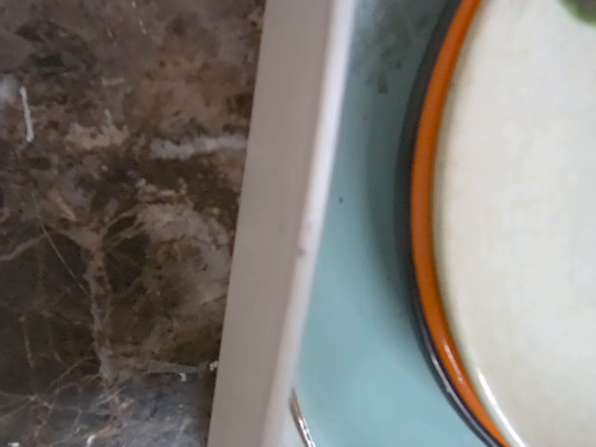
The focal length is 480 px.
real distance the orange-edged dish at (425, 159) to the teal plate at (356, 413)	62 mm
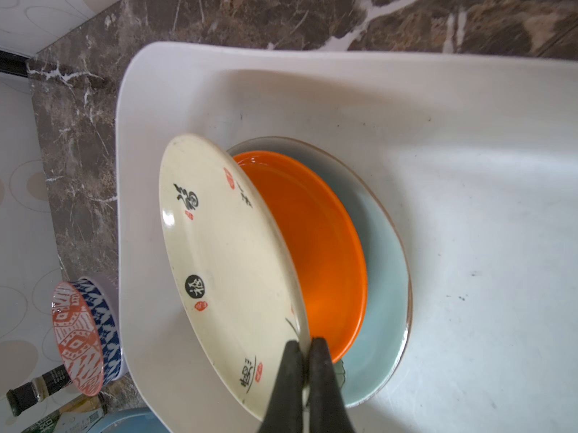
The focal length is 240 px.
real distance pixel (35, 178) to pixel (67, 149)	205 mm
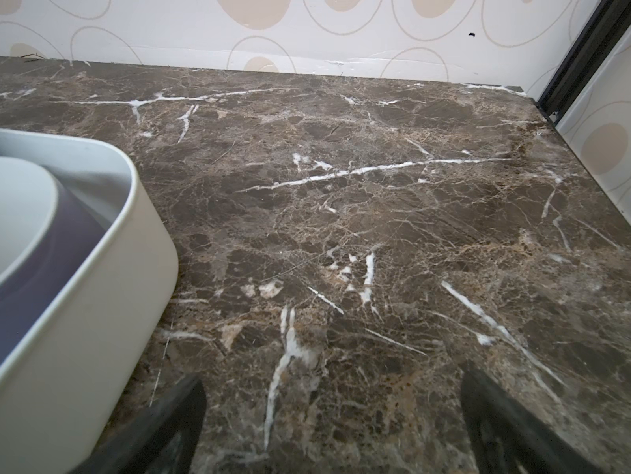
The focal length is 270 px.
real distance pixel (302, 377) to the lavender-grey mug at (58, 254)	124 mm
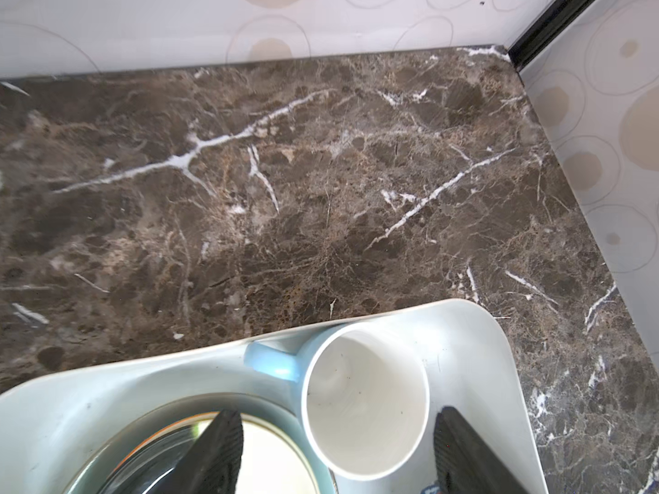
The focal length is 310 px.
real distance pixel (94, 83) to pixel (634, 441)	695 mm
